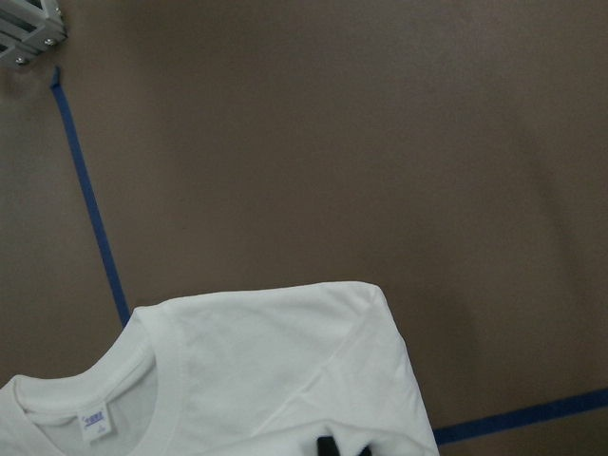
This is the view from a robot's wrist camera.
When pixel (177, 354) and pixel (501, 57) are compared by camera distance, the farther is pixel (177, 354).
Judging by eye, pixel (281, 148) is 12 inches from the camera.
The estimated depth of pixel (151, 111) from the camera is 13 inches.
Straight-line distance, pixel (298, 274) to pixel (501, 57): 7 inches.
